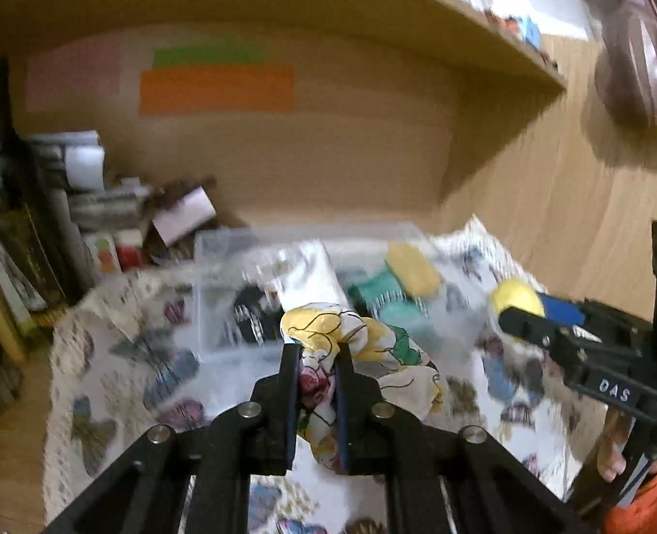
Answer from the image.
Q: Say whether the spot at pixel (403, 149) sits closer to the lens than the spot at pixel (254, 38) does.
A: no
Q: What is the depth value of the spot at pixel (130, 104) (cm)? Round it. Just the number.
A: 27
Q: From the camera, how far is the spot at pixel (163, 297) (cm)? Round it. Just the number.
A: 28
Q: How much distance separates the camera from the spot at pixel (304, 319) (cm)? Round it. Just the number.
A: 14
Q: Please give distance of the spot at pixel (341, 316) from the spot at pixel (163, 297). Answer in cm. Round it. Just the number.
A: 23
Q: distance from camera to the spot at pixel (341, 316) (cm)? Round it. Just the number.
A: 14
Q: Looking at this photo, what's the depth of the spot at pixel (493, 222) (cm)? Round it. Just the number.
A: 45
